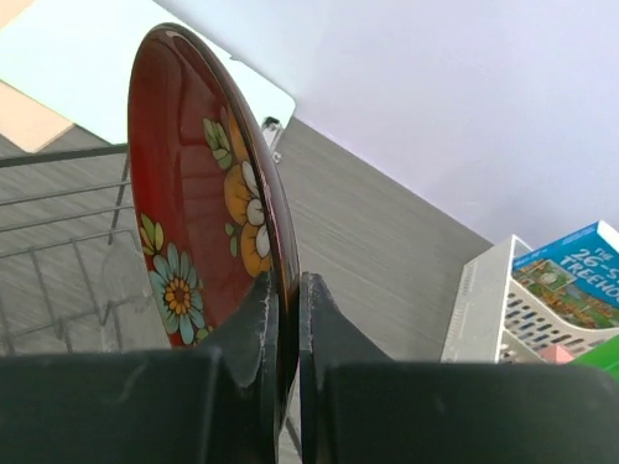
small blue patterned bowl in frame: False.
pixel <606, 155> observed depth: 61.6 centimetres.
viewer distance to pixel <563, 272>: 54.1 centimetres.
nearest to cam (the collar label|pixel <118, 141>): No collar label in view.
